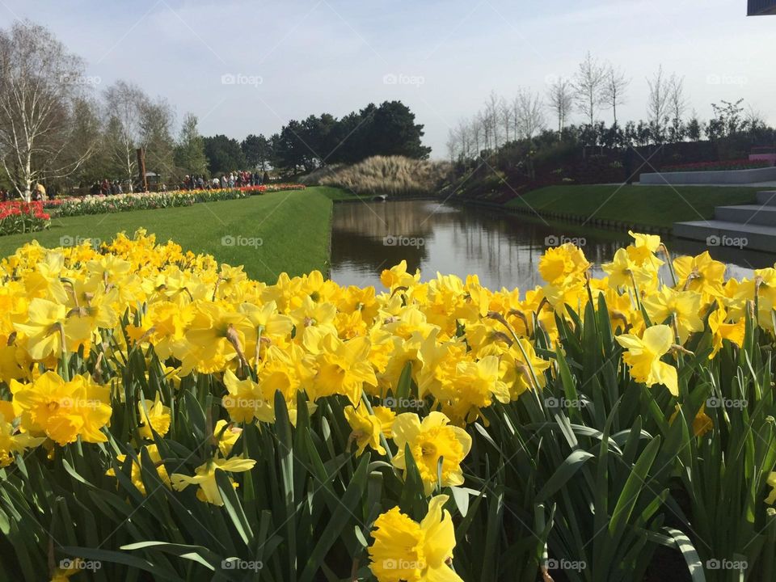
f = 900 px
Find the depth of the yellow daffodil seen at (63, 408). Give it in millimetres. Format: JSON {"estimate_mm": 914}
longest dimension the yellow daffodil seen at (63, 408)
Give it in millimetres. Format: JSON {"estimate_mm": 100}
